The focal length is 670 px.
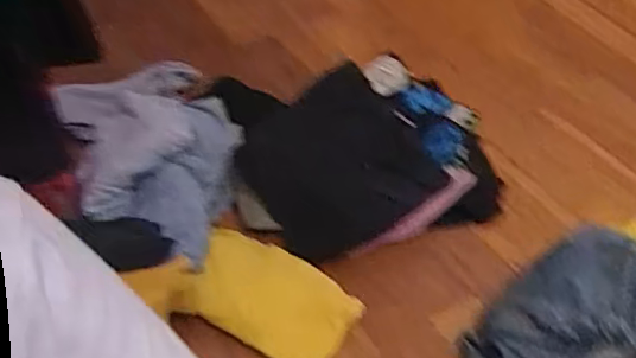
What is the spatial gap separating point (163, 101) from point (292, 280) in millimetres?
362

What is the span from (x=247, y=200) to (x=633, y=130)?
2.638 feet

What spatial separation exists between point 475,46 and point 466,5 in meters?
0.124

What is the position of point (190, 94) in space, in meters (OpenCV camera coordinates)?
(-0.234, -0.156, 1.225)

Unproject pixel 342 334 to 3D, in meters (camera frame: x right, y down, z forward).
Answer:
(0.035, 0.222, 0.949)

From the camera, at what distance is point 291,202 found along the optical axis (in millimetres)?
1034

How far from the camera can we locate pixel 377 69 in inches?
45.06

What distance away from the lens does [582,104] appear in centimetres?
139.8

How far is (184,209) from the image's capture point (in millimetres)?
1023

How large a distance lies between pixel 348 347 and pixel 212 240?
0.262 metres

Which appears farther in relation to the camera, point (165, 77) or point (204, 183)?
point (165, 77)

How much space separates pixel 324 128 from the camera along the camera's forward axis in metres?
1.065

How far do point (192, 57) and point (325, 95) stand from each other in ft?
1.570

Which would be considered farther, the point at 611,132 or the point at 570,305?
the point at 611,132

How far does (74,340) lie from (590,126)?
131.8 centimetres

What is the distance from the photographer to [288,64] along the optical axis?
140.0 cm

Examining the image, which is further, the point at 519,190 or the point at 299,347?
the point at 519,190

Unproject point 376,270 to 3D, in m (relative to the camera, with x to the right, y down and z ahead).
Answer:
(0.088, 0.138, 0.999)

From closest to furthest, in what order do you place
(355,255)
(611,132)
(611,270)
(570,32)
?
(611,270) < (355,255) < (611,132) < (570,32)

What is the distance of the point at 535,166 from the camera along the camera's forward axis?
4.424 feet

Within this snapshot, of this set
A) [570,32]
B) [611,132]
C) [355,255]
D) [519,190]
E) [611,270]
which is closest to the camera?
[611,270]

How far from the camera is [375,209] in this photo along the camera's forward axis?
102.5cm

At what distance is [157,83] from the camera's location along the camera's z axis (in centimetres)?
123.6
